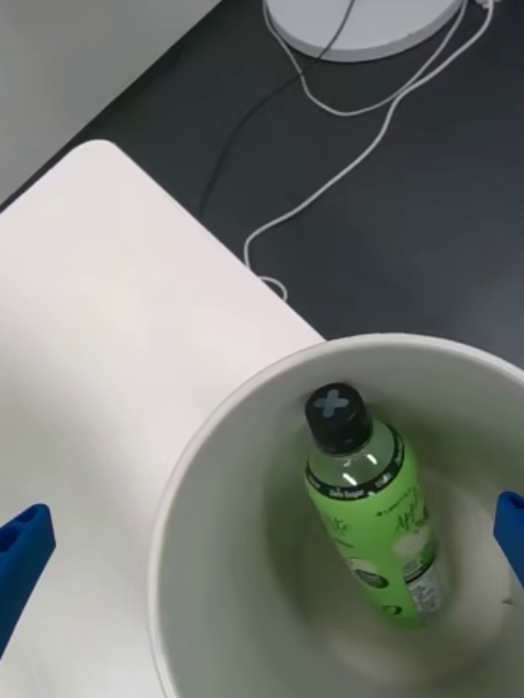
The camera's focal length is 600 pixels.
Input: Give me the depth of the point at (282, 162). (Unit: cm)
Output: 150.3 centimetres
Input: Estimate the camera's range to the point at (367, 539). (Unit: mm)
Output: 317 millimetres
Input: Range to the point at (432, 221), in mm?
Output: 1338 millimetres
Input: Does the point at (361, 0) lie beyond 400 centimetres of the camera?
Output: no
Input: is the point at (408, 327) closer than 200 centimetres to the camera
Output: yes
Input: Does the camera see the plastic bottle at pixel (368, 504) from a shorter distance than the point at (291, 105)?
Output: yes
